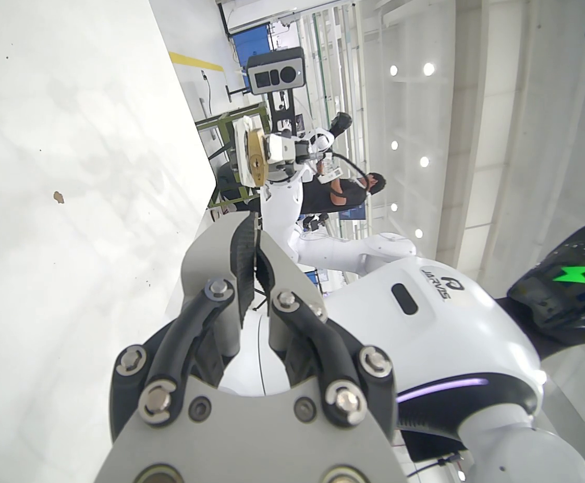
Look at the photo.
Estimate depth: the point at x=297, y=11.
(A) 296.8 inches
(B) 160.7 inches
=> (B) 160.7 inches
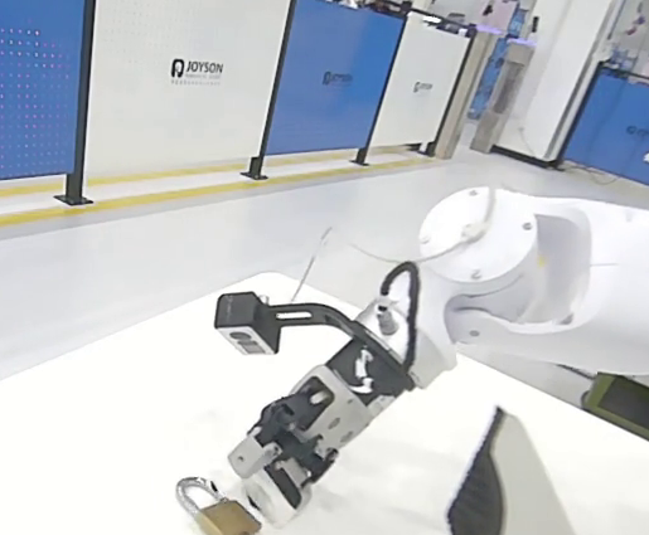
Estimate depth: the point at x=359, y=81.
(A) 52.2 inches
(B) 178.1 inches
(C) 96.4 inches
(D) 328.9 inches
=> (B) 178.1 inches
